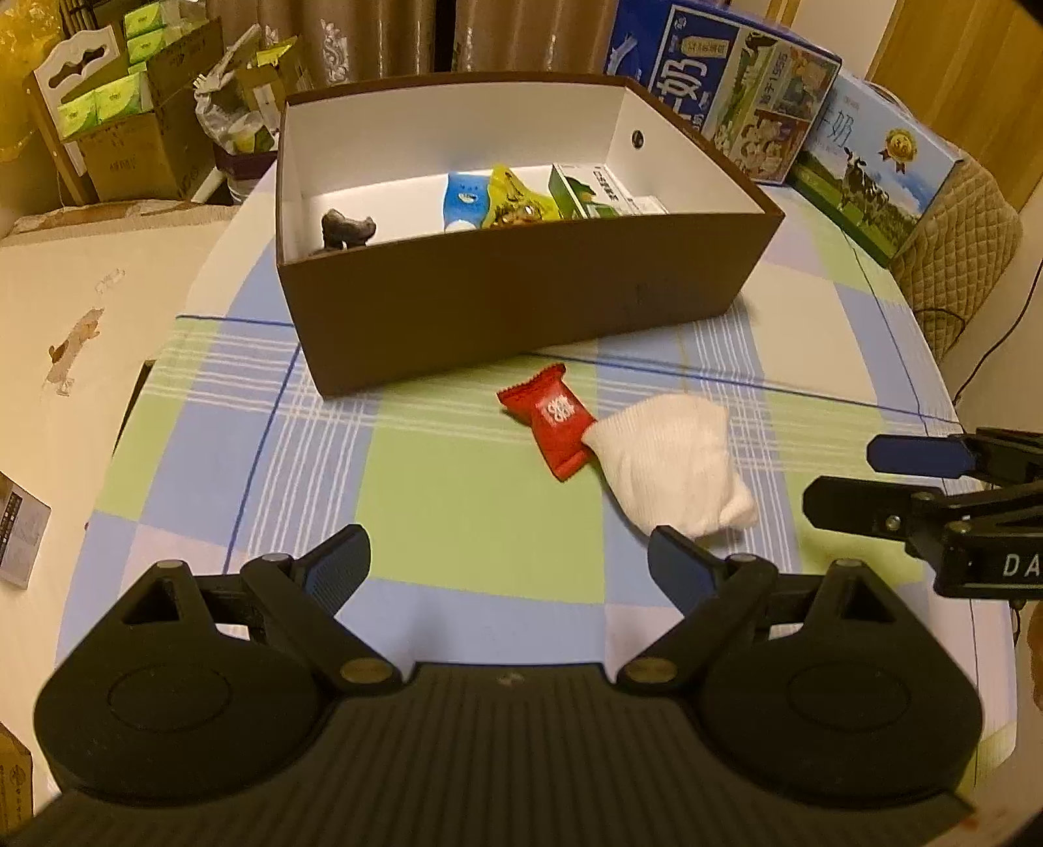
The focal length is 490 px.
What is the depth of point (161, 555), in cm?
23.3
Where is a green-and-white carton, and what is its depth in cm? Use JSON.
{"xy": [597, 193], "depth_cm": 41.8}
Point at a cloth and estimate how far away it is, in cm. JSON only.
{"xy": [457, 496], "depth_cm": 28.7}
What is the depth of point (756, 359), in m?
0.378
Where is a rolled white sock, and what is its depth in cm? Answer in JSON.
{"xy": [675, 466], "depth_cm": 25.4}
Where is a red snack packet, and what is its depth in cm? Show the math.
Location: (551, 424)
Endpoints: (529, 379), (580, 468)
Apparent size = √((580 − 529)² + (468 − 379)²) = 103 px
Physical size ≈ 6.5 cm
Depth = focal length × physical size ÷ apparent size = 490 × 6.5 ÷ 103 = 30.9 cm
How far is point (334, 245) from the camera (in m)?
0.340
